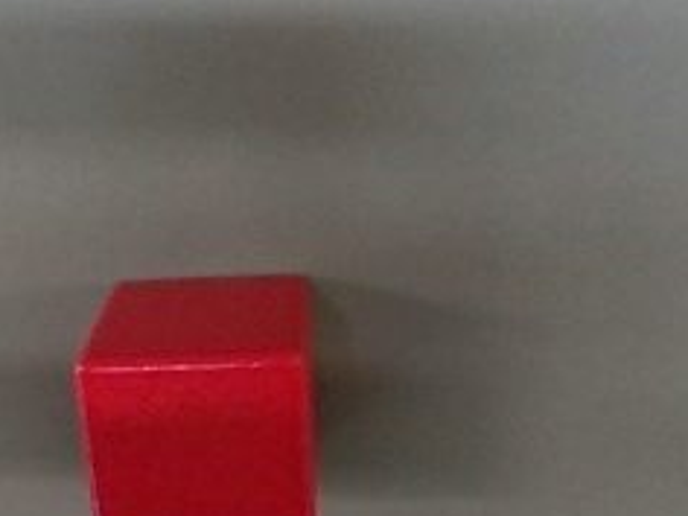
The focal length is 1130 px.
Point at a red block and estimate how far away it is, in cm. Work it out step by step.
Location: (193, 377)
Endpoints: (83, 419), (311, 414)
Span in the image = √((311 − 83)² + (419 − 414)²) = 228 px
Physical span ≈ 4.9 cm
Depth = focal length × physical span / span in the image = 1130 × 4.9 / 228 = 24.3 cm
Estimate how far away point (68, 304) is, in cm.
28.8
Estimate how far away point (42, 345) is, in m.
0.29
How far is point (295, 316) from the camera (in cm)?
25.8
